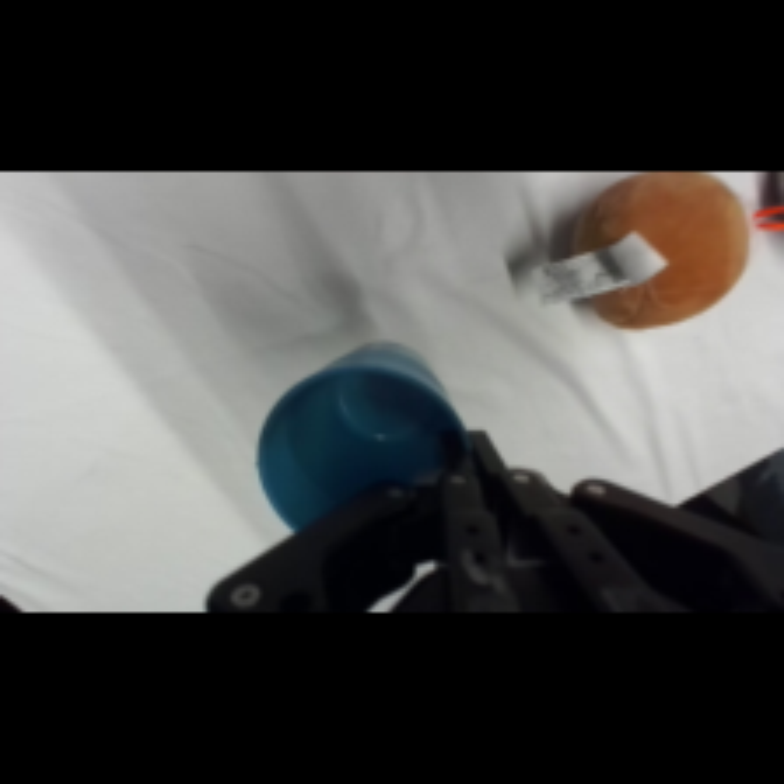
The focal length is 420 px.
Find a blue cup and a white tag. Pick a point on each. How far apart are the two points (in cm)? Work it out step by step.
Blue cup: at (376, 414), depth ≈ 21.2 cm
White tag: at (628, 264), depth ≈ 22.8 cm
Gap in the image plane ≈ 15.7 cm
Depth gap = 22.8 - 21.2 = 1.6 cm
Distance = sqrt(gap in the image plane^2 + depth gap^2) = sqrt(15.7^2 + 1.6^2) = 15.8 cm
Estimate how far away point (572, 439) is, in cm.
37.5
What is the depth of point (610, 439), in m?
0.381
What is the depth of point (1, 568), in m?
0.340
